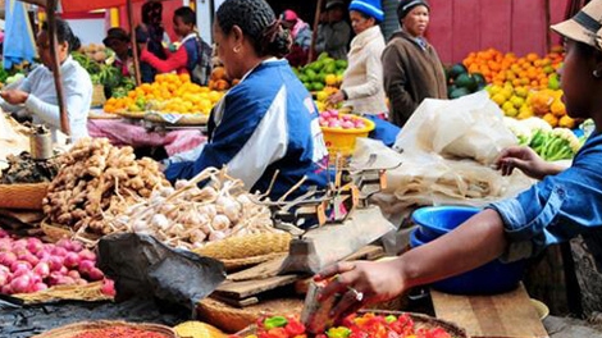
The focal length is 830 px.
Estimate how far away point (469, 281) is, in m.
2.65
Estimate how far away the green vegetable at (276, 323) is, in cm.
241.4
